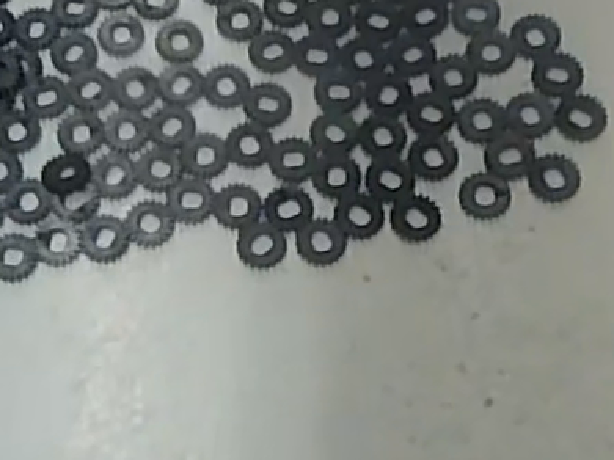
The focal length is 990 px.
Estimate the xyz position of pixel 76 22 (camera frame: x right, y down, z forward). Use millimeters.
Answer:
(-53, -48, 226)

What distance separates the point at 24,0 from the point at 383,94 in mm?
87

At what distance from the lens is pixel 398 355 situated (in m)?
0.21

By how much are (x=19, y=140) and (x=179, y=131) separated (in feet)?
0.12

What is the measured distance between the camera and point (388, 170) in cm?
22.0

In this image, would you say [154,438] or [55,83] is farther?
[55,83]

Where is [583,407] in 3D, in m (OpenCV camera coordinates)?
(0.055, 0.036, 0.205)

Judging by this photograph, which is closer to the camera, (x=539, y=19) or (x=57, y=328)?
(x=57, y=328)

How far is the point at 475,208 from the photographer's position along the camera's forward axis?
8.56 inches

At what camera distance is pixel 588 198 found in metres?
0.22

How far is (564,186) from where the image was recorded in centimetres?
21.7

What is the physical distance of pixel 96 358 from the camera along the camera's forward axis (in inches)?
7.97

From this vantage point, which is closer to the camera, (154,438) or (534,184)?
(154,438)

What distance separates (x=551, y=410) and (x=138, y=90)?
112mm

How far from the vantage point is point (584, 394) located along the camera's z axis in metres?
0.20

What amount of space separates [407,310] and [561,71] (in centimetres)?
6.4

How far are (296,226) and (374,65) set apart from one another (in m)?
0.04

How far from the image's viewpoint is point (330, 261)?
0.698 ft

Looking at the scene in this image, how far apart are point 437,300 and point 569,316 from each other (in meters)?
0.03

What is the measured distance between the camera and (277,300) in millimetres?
210

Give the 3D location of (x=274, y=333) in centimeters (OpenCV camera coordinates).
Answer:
(-0.7, 2.2, 20.8)
